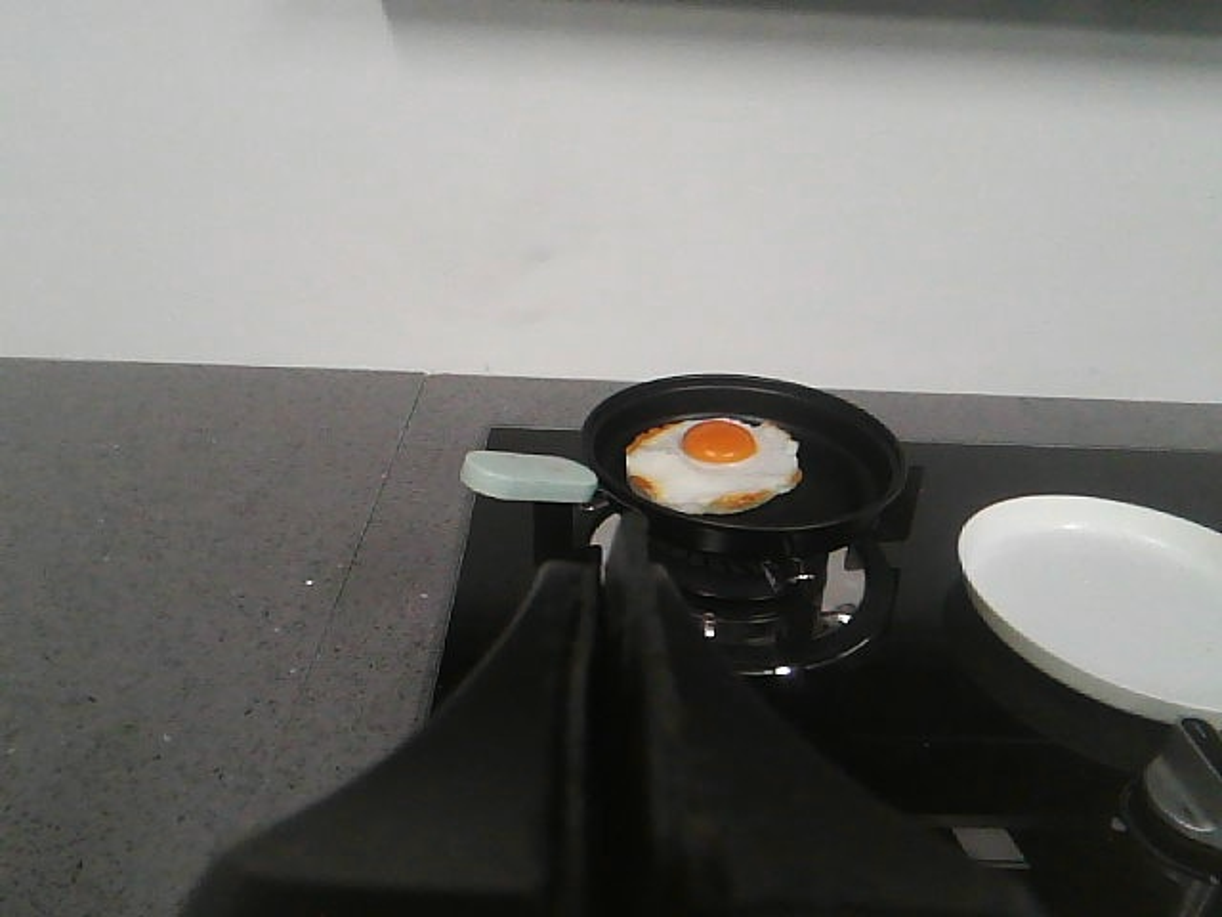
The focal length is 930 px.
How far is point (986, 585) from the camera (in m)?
0.52
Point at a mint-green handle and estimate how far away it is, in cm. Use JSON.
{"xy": [506, 476], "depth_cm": 39.1}
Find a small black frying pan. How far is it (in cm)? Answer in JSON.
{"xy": [850, 457], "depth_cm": 51.2}
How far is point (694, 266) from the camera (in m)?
0.74
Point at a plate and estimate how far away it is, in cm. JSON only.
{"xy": [1100, 591], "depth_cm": 52.7}
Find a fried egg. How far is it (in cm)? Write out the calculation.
Position in the image: (715, 467)
Edge pixels: (627, 466), (799, 466)
Apparent size = 799 - 627 = 172 px
True size ≈ 9.1 cm
Depth = focal length * true size / apparent size = 930 * 9.1 / 172 = 49.2 cm
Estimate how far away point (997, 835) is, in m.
0.38
